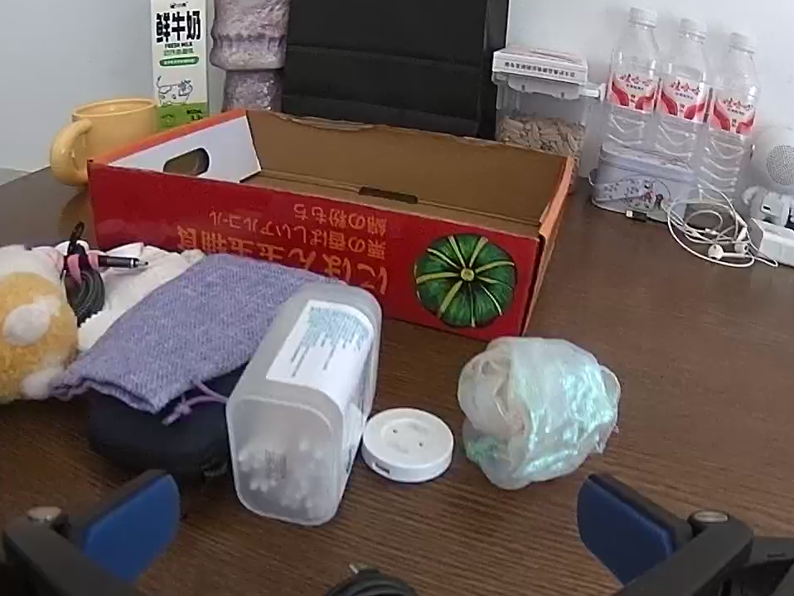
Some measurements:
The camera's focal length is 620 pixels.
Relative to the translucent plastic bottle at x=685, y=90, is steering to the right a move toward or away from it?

toward

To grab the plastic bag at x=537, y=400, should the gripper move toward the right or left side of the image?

right

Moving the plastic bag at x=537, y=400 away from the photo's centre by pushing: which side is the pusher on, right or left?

left

